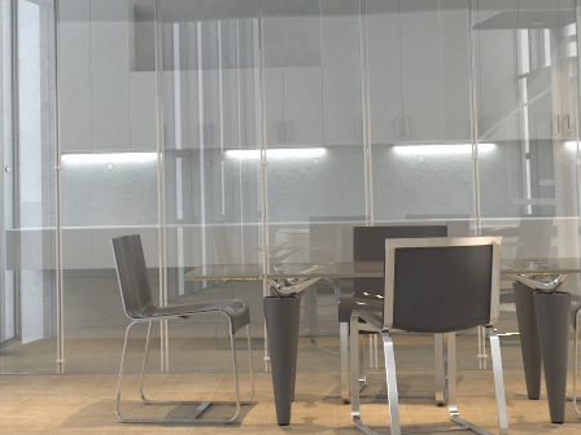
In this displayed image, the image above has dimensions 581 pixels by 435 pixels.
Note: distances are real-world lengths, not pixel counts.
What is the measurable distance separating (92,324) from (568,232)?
10.1 feet

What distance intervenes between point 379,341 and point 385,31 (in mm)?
1967

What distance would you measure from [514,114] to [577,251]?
0.94m

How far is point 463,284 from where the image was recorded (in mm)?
5174

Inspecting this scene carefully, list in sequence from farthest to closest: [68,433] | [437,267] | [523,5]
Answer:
[523,5]
[68,433]
[437,267]

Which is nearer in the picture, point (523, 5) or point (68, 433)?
point (68, 433)

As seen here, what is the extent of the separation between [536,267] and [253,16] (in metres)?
2.64

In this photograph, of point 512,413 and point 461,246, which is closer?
point 461,246

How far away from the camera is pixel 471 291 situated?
5195mm

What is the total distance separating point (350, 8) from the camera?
289 inches

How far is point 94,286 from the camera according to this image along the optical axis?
740 cm

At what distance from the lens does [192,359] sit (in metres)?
7.41

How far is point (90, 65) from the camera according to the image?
736cm

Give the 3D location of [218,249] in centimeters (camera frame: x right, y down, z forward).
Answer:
(-46, 20, 737)

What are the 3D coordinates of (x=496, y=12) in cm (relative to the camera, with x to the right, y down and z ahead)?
(130, -130, 727)

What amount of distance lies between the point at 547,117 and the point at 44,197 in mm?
3248

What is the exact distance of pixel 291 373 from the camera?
569 cm

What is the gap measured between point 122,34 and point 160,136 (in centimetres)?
71

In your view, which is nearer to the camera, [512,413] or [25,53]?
[512,413]

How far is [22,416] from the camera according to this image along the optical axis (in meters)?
6.04

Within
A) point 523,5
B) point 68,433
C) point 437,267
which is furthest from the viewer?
point 523,5

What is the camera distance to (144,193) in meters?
7.40

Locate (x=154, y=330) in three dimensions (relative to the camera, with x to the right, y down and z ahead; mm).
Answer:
(-871, 724, 7426)
